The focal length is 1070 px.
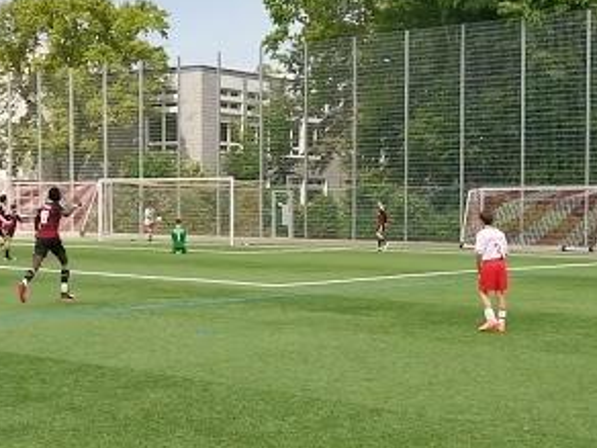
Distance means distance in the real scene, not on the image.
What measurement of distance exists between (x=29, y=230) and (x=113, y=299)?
111ft

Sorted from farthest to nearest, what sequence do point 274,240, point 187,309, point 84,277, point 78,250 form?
1. point 274,240
2. point 78,250
3. point 84,277
4. point 187,309

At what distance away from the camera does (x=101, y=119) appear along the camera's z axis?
50.1 metres

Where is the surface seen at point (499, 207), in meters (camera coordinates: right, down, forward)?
(6.90, -0.56, 37.05)

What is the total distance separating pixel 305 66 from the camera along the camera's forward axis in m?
43.7

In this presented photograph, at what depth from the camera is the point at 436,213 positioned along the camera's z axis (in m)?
38.6

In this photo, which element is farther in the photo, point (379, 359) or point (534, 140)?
point (534, 140)

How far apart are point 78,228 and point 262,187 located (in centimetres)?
1025

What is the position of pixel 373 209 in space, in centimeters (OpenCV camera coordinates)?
(278, -53, 4025)

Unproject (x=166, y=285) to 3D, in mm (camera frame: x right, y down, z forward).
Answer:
(-2544, 1182, 20568)

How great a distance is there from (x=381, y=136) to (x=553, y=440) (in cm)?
3392

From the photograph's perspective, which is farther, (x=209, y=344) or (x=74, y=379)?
(x=209, y=344)

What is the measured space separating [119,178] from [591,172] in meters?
22.4

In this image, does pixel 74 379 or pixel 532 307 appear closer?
pixel 74 379

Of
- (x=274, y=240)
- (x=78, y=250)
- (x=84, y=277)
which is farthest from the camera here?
(x=274, y=240)

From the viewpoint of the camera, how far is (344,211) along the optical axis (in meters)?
41.2

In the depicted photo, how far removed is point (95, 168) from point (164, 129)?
148 inches

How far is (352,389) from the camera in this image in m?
9.48

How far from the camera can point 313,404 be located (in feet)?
28.9

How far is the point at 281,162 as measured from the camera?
144ft

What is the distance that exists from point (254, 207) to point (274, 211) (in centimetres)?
89

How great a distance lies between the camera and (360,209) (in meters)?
40.7

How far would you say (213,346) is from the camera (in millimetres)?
12059
